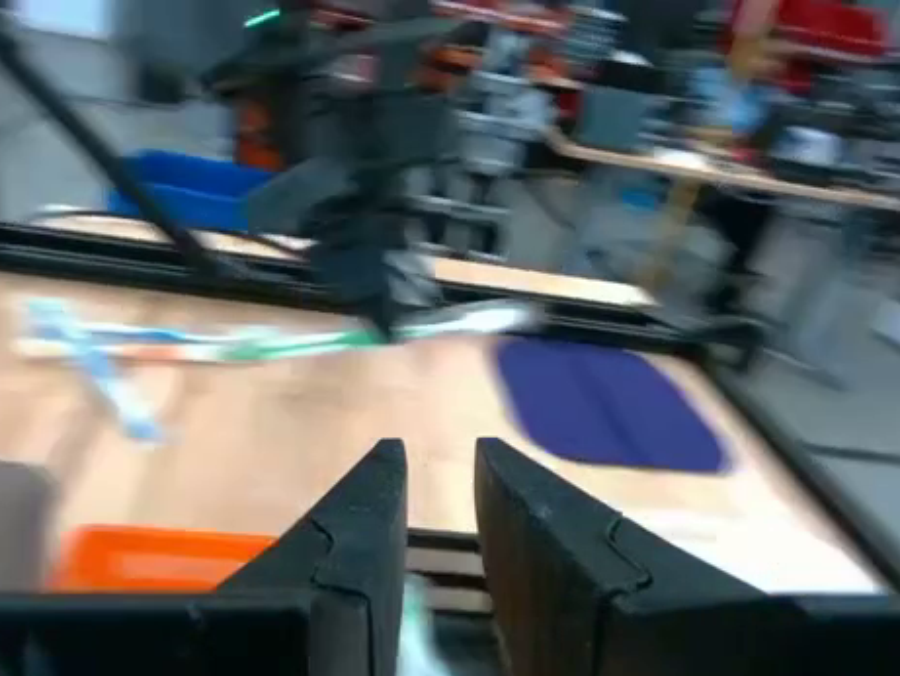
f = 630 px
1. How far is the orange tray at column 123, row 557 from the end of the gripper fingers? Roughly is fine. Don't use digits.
Twenty-three centimetres
